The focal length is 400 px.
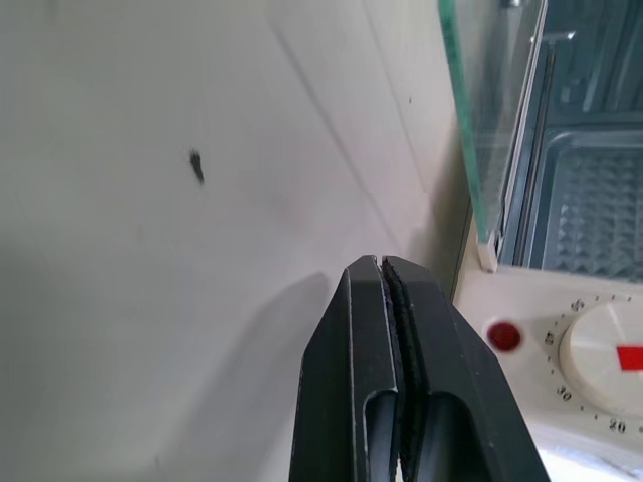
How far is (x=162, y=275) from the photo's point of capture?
0.071 metres

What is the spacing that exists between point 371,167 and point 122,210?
92mm

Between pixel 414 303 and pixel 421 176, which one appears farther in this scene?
pixel 421 176

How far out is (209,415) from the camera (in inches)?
3.22

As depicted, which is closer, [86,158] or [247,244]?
[86,158]

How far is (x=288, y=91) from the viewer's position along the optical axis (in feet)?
0.314

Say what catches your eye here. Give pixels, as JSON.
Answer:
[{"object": "red knob", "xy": [502, 334]}]

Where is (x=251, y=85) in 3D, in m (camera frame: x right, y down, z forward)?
(-0.014, -0.034, 0.086)

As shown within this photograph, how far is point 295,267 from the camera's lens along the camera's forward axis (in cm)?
10.2

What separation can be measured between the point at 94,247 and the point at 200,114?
31 millimetres

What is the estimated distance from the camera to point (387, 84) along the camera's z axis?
0.484 ft

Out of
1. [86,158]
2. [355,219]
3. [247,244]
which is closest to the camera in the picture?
[86,158]

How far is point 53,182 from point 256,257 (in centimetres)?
4.2

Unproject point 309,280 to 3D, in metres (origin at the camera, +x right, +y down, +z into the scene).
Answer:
(-0.002, 0.011, 0.108)

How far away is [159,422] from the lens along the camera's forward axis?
0.239ft

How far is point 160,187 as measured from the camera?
6.9 centimetres

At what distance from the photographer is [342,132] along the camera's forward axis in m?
0.119

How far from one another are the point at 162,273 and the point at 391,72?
0.121 meters
